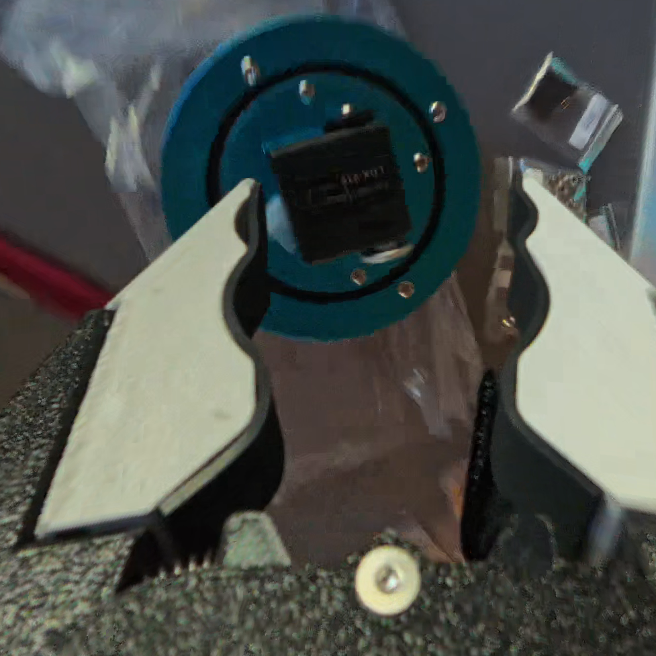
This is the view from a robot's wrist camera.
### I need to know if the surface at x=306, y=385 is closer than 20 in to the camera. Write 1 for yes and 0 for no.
1

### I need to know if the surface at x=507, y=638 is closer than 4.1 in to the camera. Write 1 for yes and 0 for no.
1

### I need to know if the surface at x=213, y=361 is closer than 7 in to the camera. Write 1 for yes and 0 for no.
1

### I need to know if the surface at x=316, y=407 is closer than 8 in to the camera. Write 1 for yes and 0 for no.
0

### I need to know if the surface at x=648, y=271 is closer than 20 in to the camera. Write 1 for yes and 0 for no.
1

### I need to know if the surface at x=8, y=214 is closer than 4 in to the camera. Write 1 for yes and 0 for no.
0

